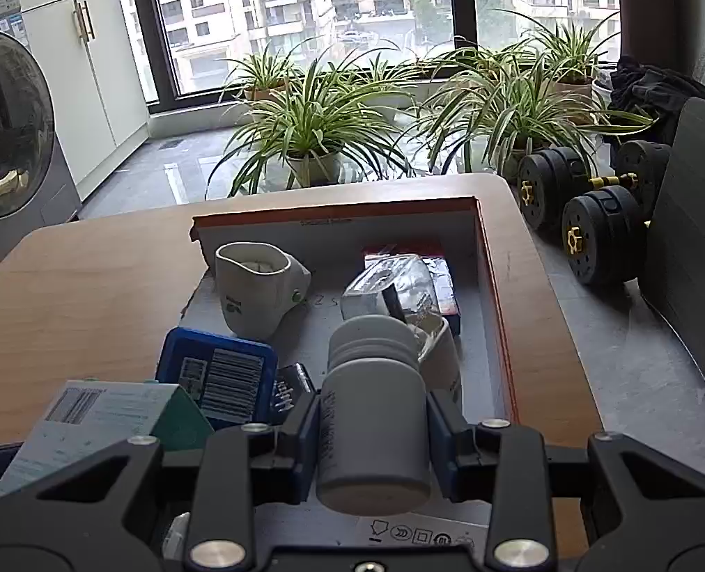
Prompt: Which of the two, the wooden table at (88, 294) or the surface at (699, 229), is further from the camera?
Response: the surface at (699, 229)

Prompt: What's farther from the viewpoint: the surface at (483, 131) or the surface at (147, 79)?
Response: the surface at (147, 79)

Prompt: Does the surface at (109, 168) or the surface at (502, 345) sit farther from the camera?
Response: the surface at (109, 168)

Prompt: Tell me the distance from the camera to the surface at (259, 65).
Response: 1.64m

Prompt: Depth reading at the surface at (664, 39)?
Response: 1.32m

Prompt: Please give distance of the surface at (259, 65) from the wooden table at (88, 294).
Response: 1.42m

